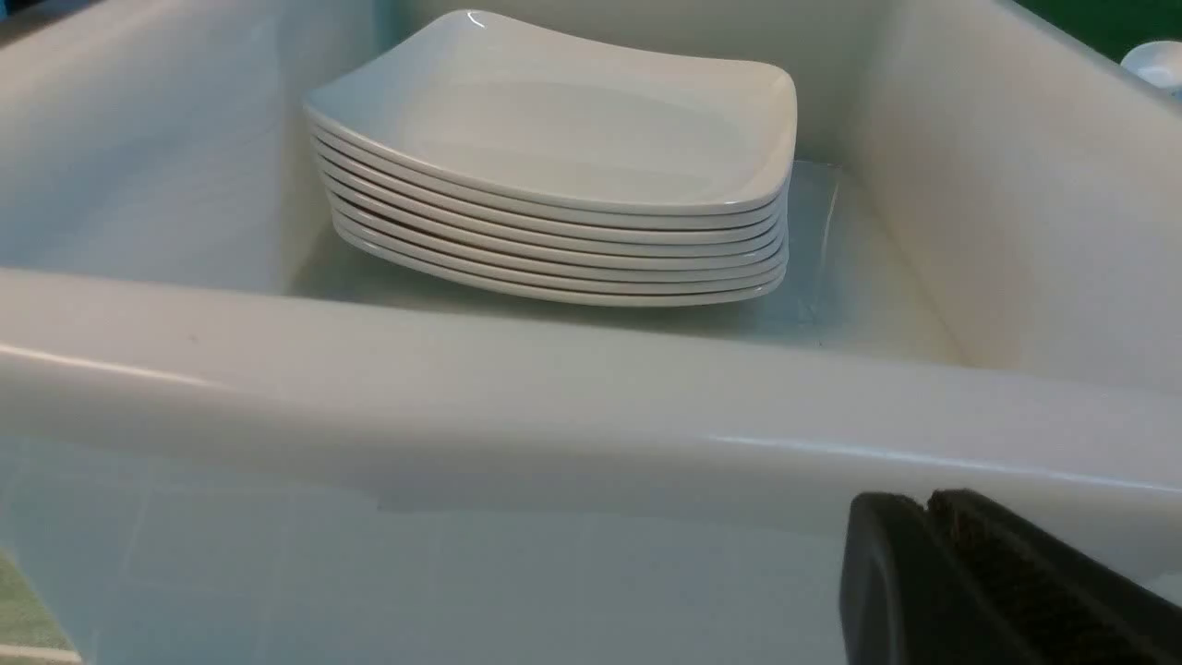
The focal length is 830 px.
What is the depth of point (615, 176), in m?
0.373
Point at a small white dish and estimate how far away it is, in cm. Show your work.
Pixel: (543, 116)
Edges: (344, 75), (792, 159)
Size in the image = √((792 − 344)² + (159 − 75)²) = 456 px
Actual size ≈ 22.6 cm
Distance = focal length × actual size / size in the image = 830 × 22.6 / 456 = 41.1 cm
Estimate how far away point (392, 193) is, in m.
0.368
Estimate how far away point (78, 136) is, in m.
0.257
